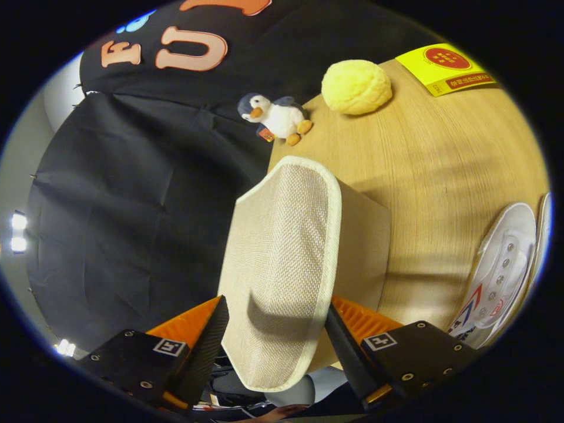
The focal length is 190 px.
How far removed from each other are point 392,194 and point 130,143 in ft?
3.44

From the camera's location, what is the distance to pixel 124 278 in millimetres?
668

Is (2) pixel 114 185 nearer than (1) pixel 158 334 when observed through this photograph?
No

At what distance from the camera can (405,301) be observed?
8.37 inches

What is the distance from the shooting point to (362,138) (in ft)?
1.18

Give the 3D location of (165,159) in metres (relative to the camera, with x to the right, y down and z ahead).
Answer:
(-0.545, -0.292, 0.767)

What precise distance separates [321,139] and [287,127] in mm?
115

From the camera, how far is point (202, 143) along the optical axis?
0.85 meters

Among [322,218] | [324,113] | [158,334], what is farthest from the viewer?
[324,113]

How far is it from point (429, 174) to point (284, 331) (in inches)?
12.15

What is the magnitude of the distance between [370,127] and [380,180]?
14.4cm

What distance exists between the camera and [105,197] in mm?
622

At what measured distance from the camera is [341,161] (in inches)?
15.74

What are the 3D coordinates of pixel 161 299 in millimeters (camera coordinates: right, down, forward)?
(-619, 521, 759)

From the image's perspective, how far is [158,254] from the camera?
764 mm

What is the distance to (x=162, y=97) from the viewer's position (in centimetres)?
65.6

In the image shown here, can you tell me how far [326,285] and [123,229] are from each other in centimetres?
95.4

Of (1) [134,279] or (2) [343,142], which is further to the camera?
(1) [134,279]

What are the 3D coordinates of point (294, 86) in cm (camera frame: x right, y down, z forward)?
(5.9, -55.9, 59.5)

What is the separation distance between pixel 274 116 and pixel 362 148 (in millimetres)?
285

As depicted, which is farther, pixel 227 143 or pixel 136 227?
pixel 227 143

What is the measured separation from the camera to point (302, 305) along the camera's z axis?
114 mm

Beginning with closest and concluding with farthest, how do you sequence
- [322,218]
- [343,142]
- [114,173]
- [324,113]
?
[322,218] → [343,142] → [324,113] → [114,173]
